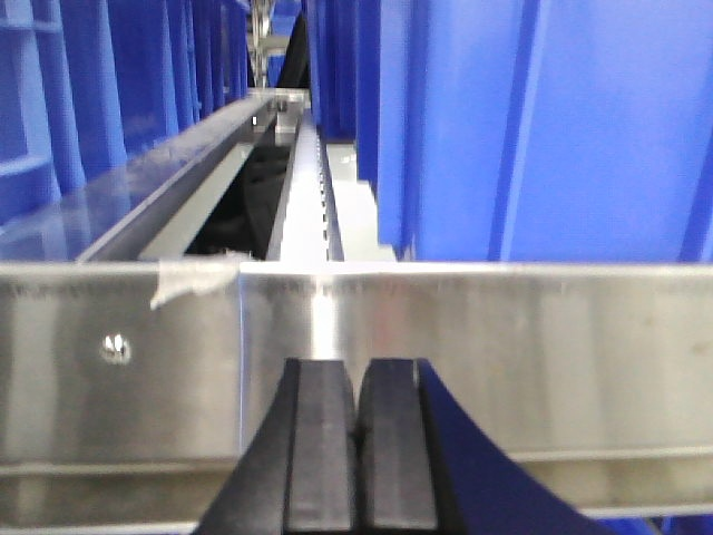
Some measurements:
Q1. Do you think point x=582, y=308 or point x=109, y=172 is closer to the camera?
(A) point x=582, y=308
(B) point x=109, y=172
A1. (A) point x=582, y=308

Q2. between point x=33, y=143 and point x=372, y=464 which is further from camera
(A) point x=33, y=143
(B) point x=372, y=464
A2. (A) point x=33, y=143

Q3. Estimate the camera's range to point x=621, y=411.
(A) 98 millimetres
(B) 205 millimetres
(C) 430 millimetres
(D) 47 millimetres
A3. (B) 205 millimetres

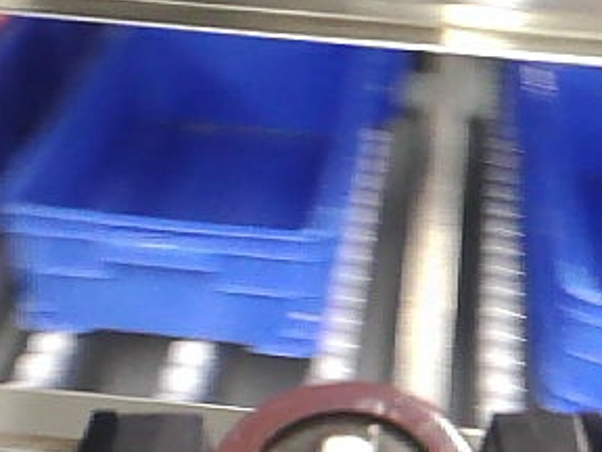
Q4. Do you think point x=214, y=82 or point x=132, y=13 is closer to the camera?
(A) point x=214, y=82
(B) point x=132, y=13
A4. (B) point x=132, y=13

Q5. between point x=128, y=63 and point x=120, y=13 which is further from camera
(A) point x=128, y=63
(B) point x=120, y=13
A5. (A) point x=128, y=63

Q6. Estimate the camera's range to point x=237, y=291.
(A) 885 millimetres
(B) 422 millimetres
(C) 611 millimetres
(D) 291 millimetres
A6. (A) 885 millimetres

